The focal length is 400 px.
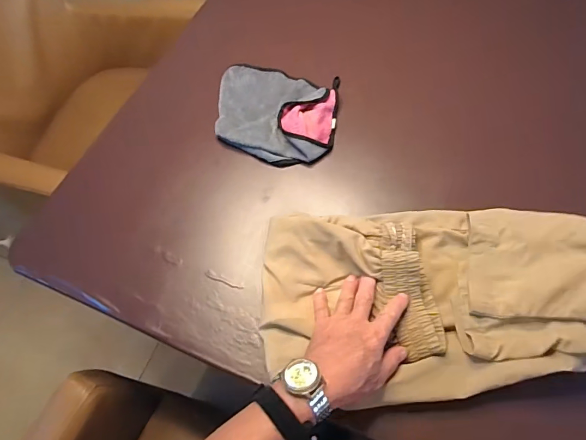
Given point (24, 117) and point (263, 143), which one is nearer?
point (263, 143)

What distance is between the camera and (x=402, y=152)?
0.706 meters

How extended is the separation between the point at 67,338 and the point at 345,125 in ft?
4.584

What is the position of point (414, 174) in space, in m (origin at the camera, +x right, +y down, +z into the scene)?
(0.212, -0.079, 0.698)

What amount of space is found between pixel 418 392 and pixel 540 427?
0.887 feet

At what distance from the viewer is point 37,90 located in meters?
1.150

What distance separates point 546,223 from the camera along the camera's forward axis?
1.712 feet

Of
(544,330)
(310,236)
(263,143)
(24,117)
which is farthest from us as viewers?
(24,117)

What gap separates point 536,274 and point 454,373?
158 mm

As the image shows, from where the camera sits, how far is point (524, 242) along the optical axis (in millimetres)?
535

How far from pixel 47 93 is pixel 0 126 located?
0.170m

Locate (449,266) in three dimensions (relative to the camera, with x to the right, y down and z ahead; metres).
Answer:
(0.217, 0.064, 0.554)

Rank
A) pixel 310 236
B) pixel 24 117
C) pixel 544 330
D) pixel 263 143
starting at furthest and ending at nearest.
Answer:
pixel 24 117 > pixel 263 143 > pixel 310 236 > pixel 544 330

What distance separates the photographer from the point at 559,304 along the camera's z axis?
46.6cm

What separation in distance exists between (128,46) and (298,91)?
798mm

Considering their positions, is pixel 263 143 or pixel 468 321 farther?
pixel 263 143

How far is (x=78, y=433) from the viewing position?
677 mm

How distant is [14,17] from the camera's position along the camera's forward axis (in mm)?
1101

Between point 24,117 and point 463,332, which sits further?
point 24,117

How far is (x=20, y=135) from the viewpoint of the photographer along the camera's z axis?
3.636 ft

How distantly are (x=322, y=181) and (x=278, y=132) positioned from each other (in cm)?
11.1

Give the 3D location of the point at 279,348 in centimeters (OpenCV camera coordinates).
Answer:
(-1.6, 15.9, 50.3)

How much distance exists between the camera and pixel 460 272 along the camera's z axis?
0.559 m
